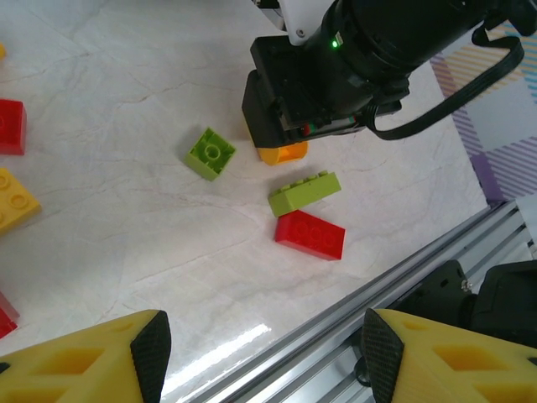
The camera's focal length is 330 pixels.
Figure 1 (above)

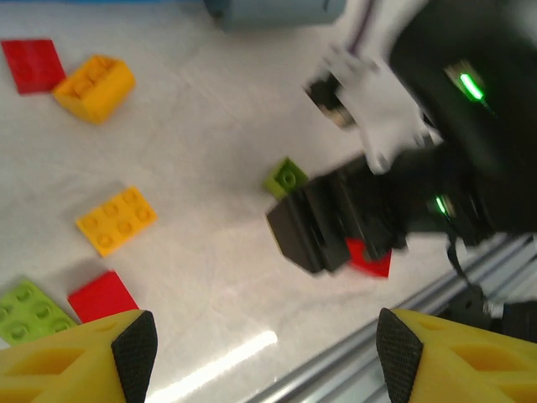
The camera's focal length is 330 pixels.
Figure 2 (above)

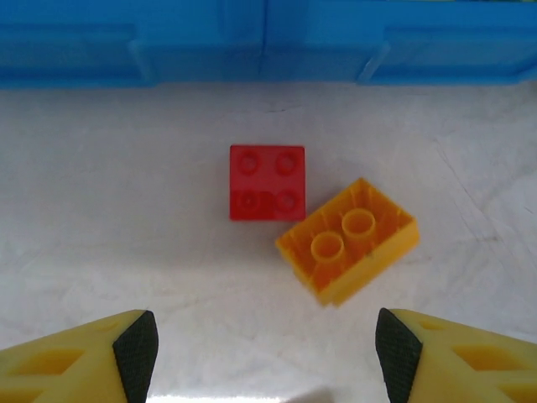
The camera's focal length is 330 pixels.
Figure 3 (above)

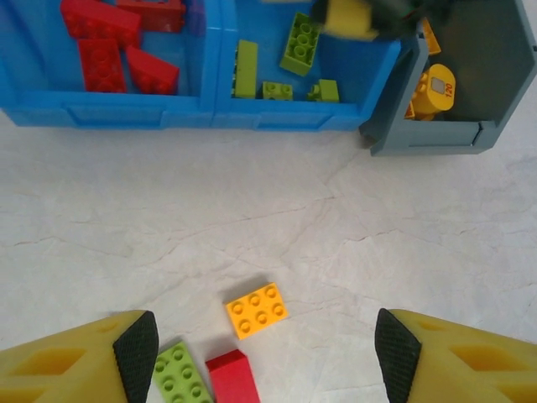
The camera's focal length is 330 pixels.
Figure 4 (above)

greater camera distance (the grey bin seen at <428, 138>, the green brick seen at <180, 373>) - the grey bin
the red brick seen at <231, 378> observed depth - 25.2 cm
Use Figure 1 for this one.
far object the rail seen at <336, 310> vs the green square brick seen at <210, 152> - the rail
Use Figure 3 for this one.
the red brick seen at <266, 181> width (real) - 3.2 cm
